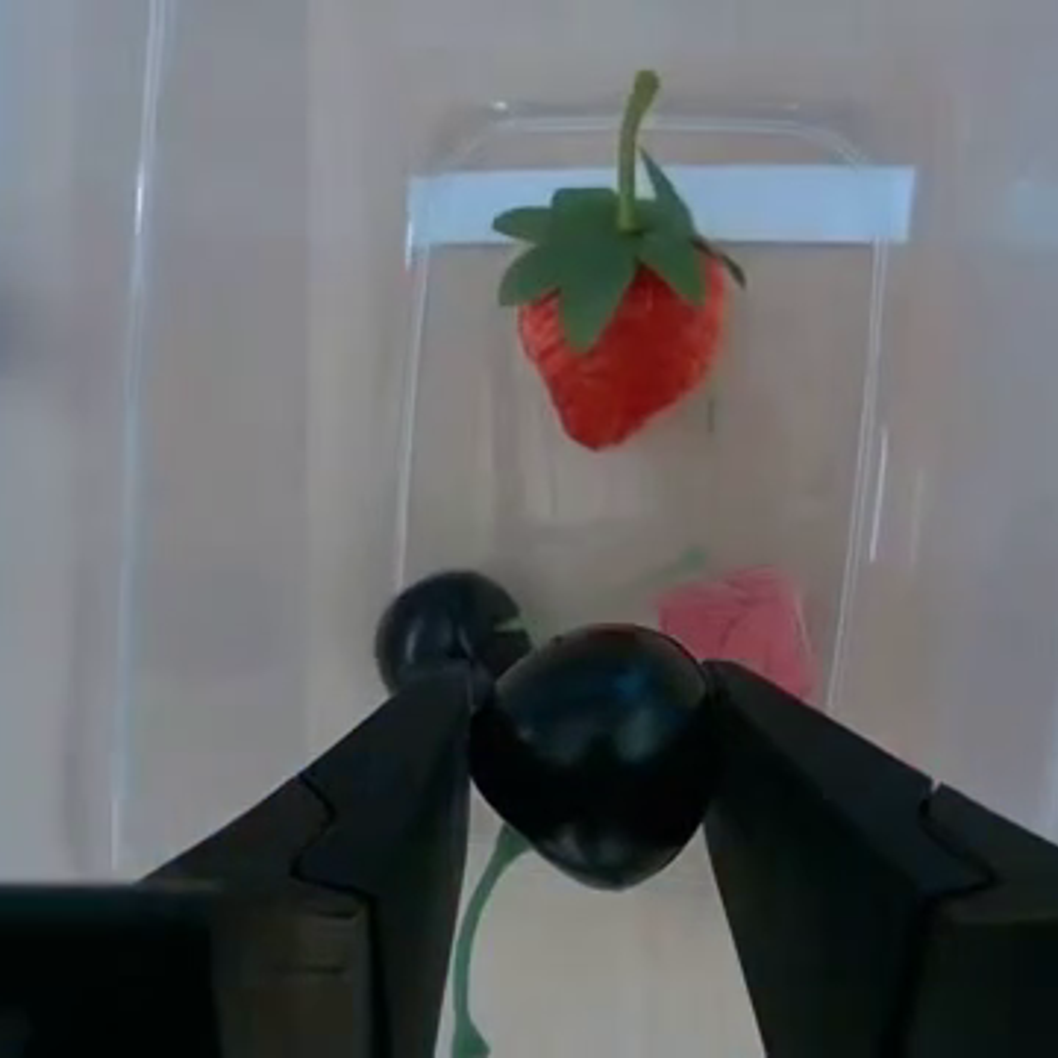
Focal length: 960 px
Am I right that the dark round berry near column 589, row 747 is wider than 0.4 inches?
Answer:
yes
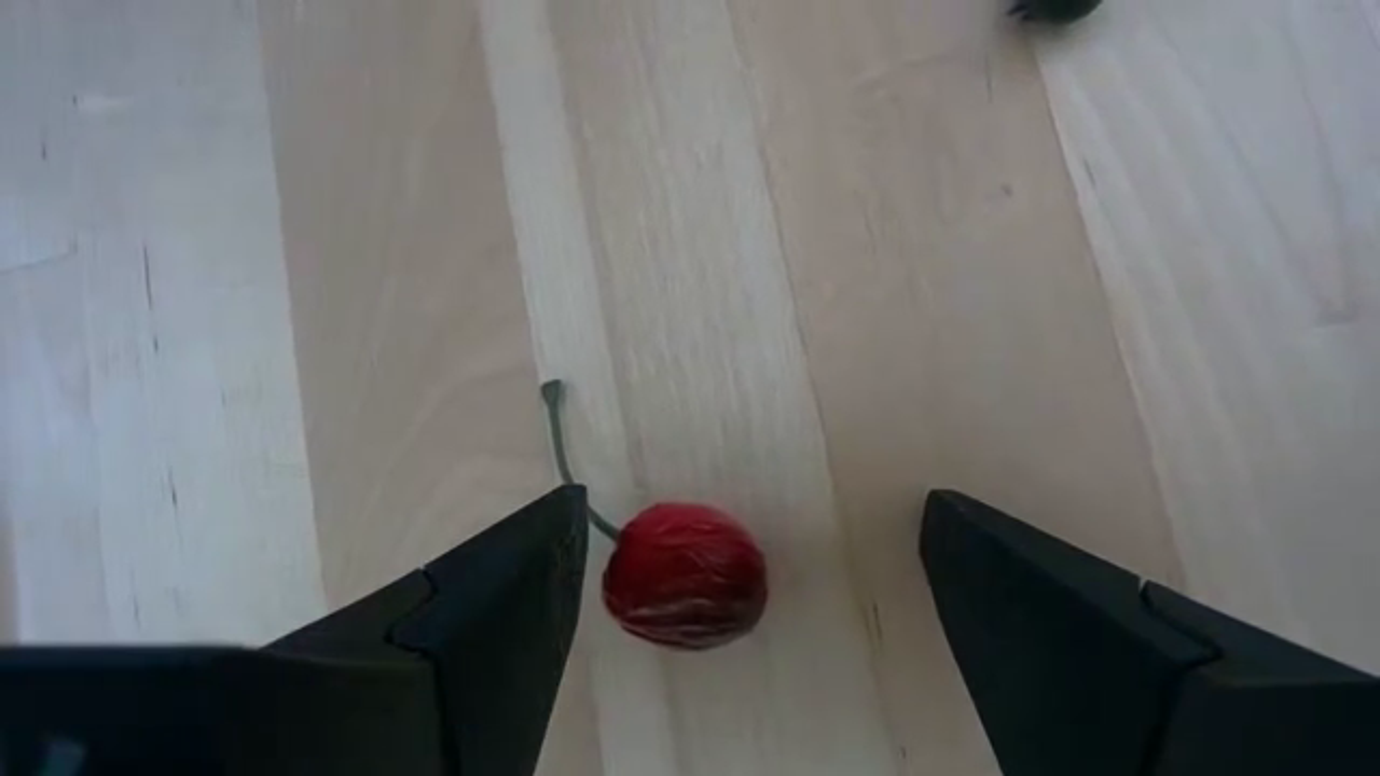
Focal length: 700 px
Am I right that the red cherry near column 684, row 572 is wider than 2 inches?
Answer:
no
